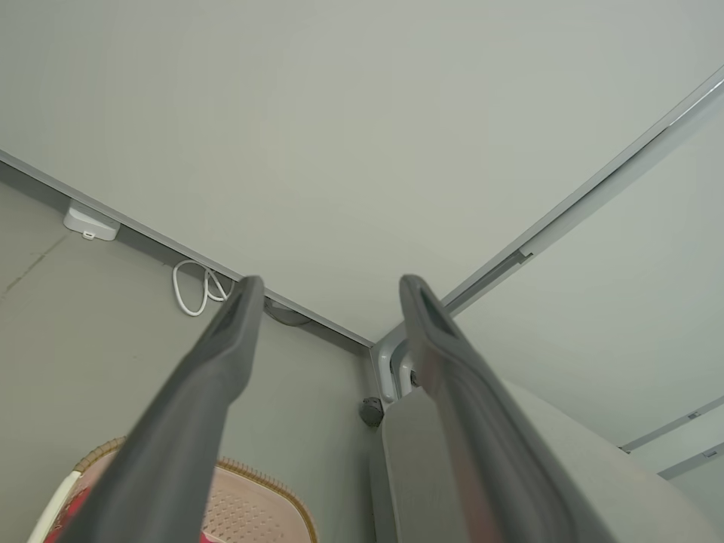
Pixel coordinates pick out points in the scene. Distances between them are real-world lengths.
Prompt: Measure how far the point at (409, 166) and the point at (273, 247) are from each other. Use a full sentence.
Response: In the real scene, the point at (409, 166) and the point at (273, 247) are separated by 0.316 meters, point to point.

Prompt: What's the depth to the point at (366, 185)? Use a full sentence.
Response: Measured from the camera, the point at (366, 185) is 0.692 meters away.

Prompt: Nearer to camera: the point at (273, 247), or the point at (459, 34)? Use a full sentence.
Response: Of the point at (273, 247) and the point at (459, 34), the camera is closer to the point at (459, 34).

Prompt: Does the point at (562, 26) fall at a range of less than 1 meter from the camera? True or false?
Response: True

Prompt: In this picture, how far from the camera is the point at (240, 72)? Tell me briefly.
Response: The depth at the point at (240, 72) is 0.551 meters.

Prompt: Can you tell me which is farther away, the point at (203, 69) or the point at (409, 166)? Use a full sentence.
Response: Comparing the point at (203, 69) with the point at (409, 166), the object at greater depth is the point at (409, 166).

